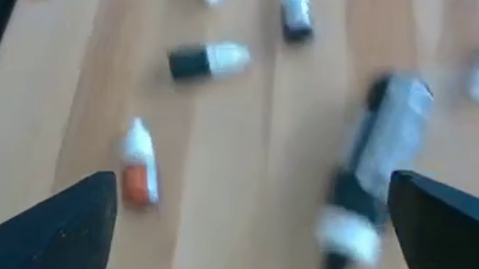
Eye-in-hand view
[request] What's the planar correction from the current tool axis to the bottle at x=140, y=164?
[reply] Left 2.1 inches, down 2.2 inches
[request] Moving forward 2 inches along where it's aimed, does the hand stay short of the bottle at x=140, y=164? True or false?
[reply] True
